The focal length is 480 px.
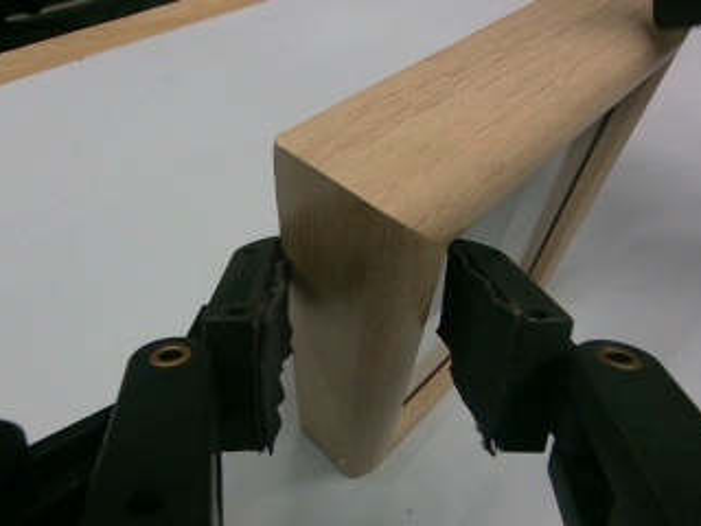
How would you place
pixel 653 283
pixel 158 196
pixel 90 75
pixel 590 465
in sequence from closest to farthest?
pixel 590 465
pixel 653 283
pixel 158 196
pixel 90 75

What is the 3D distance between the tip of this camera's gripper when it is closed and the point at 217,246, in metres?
0.131

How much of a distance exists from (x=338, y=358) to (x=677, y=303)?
0.185 m

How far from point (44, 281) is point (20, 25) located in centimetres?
200.2

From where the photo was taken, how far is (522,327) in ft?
0.215

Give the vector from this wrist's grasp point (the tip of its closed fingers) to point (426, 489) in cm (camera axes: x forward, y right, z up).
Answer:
(4.7, 2.2, -7.3)

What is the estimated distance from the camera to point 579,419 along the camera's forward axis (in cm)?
6.4

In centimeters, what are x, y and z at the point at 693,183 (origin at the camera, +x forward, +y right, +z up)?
(27.1, 18.8, 4.4)

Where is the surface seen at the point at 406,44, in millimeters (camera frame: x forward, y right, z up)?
(365, 42, 166)

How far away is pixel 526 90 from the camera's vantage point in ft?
0.315

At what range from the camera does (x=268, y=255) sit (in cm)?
9.1

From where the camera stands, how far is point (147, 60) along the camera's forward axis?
1.106 feet

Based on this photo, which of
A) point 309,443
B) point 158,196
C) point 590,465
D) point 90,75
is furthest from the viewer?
point 90,75

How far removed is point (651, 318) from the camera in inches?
8.27

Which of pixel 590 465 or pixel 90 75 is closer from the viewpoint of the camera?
pixel 590 465

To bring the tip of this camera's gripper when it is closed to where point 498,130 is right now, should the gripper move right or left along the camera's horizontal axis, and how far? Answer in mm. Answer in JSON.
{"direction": "right", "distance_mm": 23}

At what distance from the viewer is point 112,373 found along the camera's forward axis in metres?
0.179

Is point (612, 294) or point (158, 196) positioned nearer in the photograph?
point (612, 294)

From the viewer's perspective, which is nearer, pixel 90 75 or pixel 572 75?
pixel 572 75

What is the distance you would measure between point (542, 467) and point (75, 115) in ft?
1.034

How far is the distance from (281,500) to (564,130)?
13.6 cm

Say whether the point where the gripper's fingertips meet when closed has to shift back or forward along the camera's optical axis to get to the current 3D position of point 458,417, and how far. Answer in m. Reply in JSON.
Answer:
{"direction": "forward", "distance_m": 0.064}

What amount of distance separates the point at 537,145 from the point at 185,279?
6.54 inches

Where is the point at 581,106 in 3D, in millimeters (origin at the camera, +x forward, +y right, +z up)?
(96, 45, 31)

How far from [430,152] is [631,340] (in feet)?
0.548

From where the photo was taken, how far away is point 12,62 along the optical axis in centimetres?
36.8

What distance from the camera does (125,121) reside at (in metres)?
0.287
